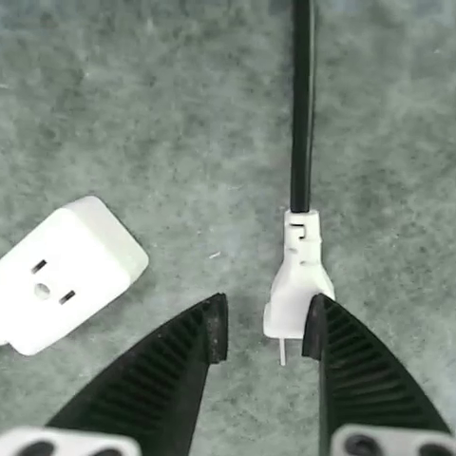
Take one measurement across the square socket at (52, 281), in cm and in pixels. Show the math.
True span ~ 2.9 cm
Edges: (19, 243), (86, 319)
Span in pixels = sqrt((86 - 19)**2 + (319 - 243)**2) = 101 px
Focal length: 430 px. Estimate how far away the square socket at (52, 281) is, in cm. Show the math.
Depth = focal length * true span / span in pixels = 430 * 2.9 / 101 = 12.3 cm
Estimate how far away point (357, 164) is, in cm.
12.2
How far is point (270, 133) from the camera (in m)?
0.121
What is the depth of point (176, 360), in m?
0.098
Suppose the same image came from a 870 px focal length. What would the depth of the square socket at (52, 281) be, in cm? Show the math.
Depth = focal length * true span / span in pixels = 870 * 2.9 / 101 = 25.0 cm
